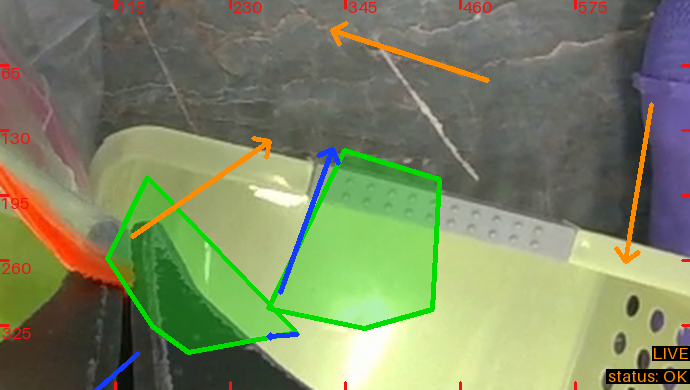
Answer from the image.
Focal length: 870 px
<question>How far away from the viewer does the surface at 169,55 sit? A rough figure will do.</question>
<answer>Estimated at 33 cm.</answer>
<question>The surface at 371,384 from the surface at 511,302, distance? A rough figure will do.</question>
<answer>My estimate is 6 cm.</answer>
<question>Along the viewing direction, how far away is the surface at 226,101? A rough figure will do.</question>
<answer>Somewhere near 33 cm.</answer>
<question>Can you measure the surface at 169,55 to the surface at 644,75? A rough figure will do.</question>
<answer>17 cm</answer>
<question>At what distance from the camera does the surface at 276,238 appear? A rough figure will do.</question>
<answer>35 cm.</answer>
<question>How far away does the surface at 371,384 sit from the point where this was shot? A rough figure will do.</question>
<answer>36 cm from the camera.</answer>
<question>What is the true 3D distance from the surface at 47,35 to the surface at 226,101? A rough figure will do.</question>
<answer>Looks like 7 cm.</answer>
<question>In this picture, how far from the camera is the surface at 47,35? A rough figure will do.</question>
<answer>The camera is 30 cm from the surface at 47,35.</answer>
